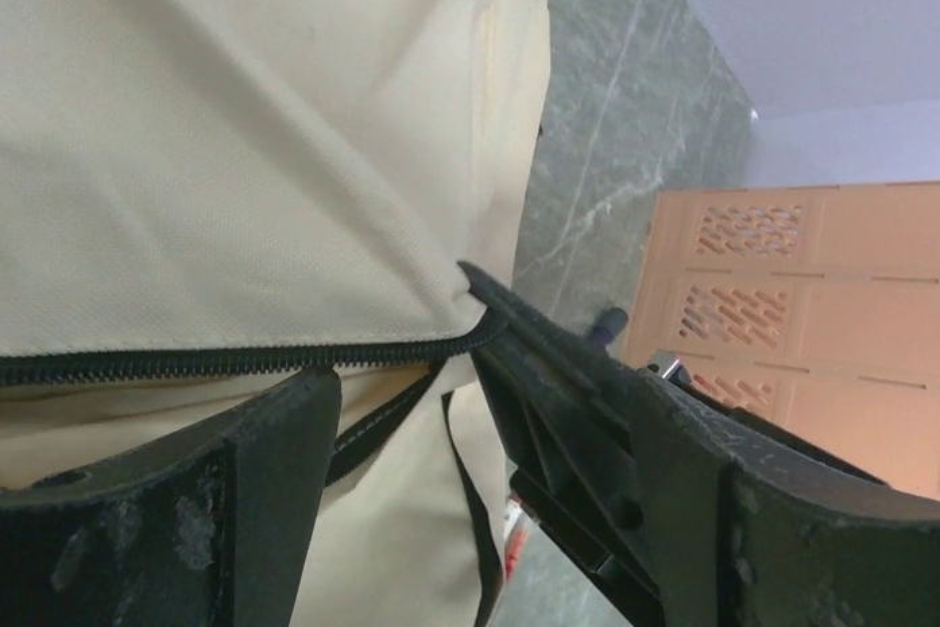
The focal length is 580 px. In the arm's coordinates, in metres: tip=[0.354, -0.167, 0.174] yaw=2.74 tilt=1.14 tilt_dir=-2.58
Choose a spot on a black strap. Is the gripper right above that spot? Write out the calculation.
Black strap: pixel (496, 580)
Spot straight below the gripper: (200, 332)
Gap right in the picture: about 0.102 m
Gap up in the picture: about -0.123 m
Picture right, in the arm's axes = (cos(yaw), sin(yaw)) = (cos(2.74), sin(2.74)) = (-0.920, 0.391)
Picture up, in the arm's axes = (-sin(yaw), cos(yaw)) = (-0.391, -0.920)
Move = gap right * picture right + gap up * picture up = 0.102 * (-0.920, 0.391) + (-0.123) * (-0.391, -0.920) = (-0.046, 0.153) m
Goal = tip + move = (0.354, -0.167) + (-0.046, 0.153) = (0.308, -0.014) m
Length of the move = sqrt((-0.046)^2 + 0.153^2) = 0.160 m
Lined up (within 0.02 m)? 0.160 >= 0.02, so no
